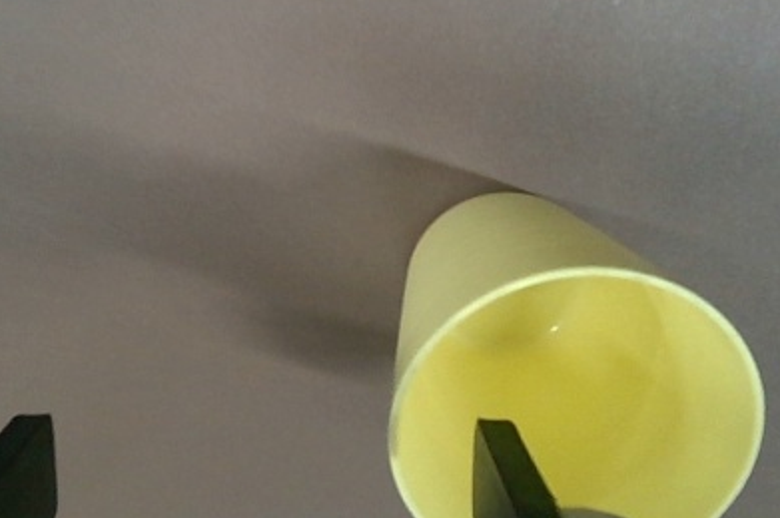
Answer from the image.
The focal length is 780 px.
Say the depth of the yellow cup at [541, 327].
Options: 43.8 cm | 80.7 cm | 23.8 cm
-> 23.8 cm
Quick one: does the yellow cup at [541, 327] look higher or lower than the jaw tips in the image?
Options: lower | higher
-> higher
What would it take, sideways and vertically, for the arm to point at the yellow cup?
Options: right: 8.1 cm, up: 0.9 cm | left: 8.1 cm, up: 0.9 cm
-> right: 8.1 cm, up: 0.9 cm
